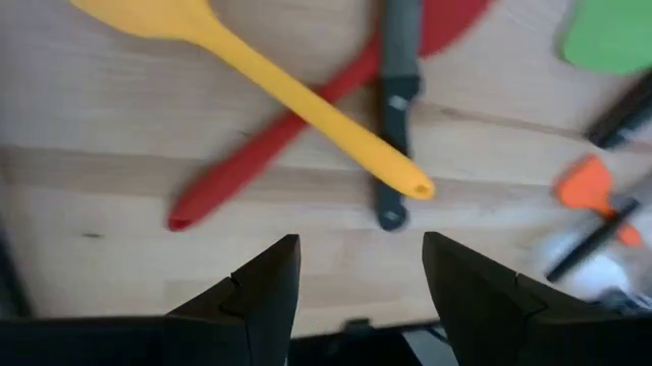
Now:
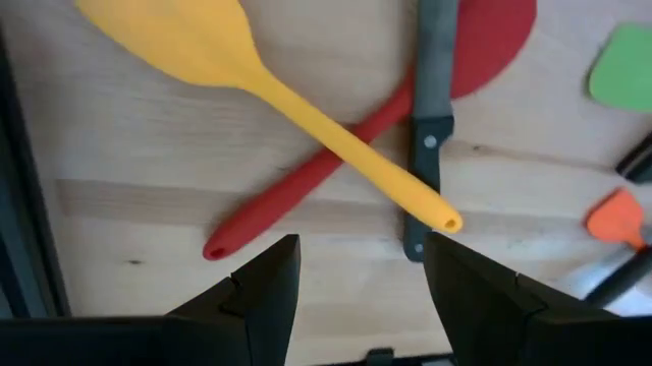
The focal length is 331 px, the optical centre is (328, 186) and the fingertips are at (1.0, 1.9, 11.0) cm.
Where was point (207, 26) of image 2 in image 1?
out of view
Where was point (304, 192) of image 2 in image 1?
[269, 158]
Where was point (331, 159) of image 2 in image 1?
[296, 122]
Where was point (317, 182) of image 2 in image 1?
[282, 147]
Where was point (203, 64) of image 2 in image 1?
[146, 13]
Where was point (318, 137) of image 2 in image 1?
[280, 98]
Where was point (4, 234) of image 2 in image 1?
out of view
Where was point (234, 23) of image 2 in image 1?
out of view
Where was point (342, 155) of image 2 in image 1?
[306, 116]
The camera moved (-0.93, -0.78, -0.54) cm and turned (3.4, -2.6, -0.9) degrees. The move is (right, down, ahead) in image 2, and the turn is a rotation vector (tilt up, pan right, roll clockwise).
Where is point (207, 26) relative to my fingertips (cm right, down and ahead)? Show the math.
Match in image 1: out of view, so can't triangulate
Depth ≈ 11.6 cm
Right of the camera = (x - centre x) × depth / focal length = (207 - 328) × 11.6 / 331 = -4.2 cm
Down from the camera = (y - centre y) × depth / focal length = (26 - 186) × 11.6 / 331 = -5.6 cm
Offset = (right, down, depth) - fingertips = (-4.2, -5.6, 11.6) - (1.0, 1.9, 11.0) = (-5.2, -7.5, 0.6) cm
Is that point where the fingertips would close? no
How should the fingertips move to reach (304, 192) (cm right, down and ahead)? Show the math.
Match in image 1: (269, 158)
Lens distortion: small
Without the rotation = (269, 158) rotated by (-3.4, 2.6, 0.9) degrees = (285, 177)
Shift in x = 285 - 304 = -19 px
Pixels from centre = 285 - 328 = -43 px
Depth = (focal length × move right - pixels from centre × move ahead) / shift = (331 × (-0.93) - (-43) × (-0.54)) / (-19) = (-307.83 - 23.22) / (-19) = -331.05 / (-19) = 17.4 cm
Right of the camera = (x - centre x) × depth / focal length = (304 - 328) × 17.4 / 331 = -1.3 cm
Down from the camera = (y - centre y) × depth / focal length = (192 - 186) × 17.4 / 331 = 0.3 cm
Offset = (right, down, depth) - fingertips = (-1.3, 0.3, 17.4) - (1.0, 1.9, 11.0) = (-2.3, -1.6, 6.4) cm
Is that point where the fingertips would close? no
